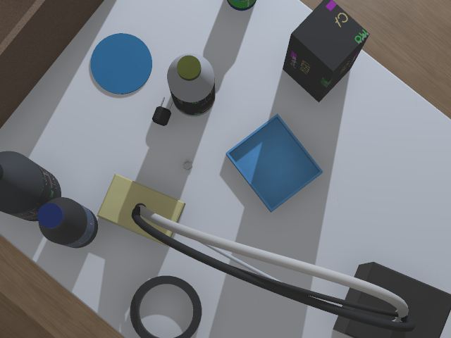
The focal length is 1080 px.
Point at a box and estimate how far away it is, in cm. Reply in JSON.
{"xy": [323, 48], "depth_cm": 132.8}
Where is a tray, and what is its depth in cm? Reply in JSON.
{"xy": [274, 163], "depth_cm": 152.5}
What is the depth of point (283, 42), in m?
1.548
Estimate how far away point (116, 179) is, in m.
1.497
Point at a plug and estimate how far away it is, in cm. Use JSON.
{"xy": [162, 114], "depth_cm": 151.3}
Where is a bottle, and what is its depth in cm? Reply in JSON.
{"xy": [67, 222], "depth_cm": 133.4}
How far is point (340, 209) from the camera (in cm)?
152.0
